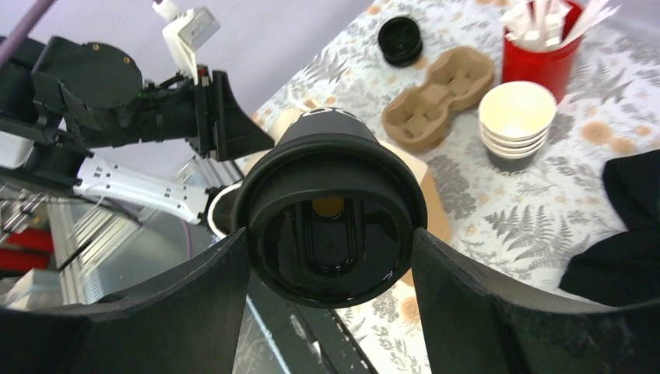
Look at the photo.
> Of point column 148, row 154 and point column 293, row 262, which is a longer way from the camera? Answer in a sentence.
Ranking point column 148, row 154 and point column 293, row 262 by depth, the farther comes out as point column 148, row 154.
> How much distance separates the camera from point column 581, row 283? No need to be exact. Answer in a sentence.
The distance between the lens and point column 581, row 283 is 46 centimetres.
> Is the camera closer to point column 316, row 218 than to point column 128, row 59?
yep
